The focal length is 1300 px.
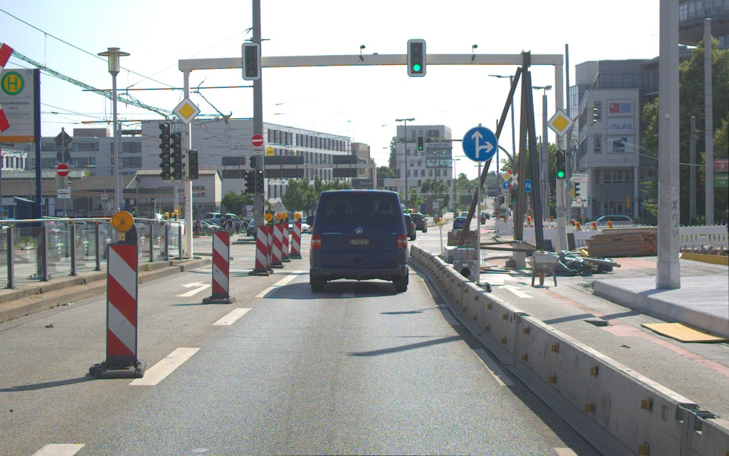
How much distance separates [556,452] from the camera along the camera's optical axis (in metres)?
8.20

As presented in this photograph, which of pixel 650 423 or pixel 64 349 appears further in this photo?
pixel 64 349

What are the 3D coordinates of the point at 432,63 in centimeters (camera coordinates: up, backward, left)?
(449, -3676, -200)

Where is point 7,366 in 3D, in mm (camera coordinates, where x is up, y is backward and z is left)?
(-1362, -12431, 3393)

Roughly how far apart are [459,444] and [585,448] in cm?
82

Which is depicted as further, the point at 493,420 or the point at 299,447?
the point at 493,420

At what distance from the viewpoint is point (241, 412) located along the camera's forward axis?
32.3 ft

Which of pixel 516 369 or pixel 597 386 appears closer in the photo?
pixel 597 386

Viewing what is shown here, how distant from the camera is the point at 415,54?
122 ft

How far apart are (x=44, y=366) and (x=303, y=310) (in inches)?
311

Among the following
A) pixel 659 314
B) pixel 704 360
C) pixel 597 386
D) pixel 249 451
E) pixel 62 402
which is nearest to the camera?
pixel 249 451

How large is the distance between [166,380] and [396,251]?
1242 centimetres

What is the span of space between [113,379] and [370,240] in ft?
40.5

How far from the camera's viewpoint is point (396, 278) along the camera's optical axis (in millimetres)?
23954

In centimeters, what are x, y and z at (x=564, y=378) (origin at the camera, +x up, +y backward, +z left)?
(-120, -1011, -157)

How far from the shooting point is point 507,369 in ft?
41.0

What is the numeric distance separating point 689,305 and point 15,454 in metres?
12.7

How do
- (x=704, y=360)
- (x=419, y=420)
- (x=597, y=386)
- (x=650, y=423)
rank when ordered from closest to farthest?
(x=650, y=423)
(x=597, y=386)
(x=419, y=420)
(x=704, y=360)

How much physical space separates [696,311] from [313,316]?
5.37 metres

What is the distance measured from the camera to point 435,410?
991 cm

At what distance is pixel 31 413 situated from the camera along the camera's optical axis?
9688mm

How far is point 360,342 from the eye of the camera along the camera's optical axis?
15060 millimetres

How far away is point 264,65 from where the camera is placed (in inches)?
1452
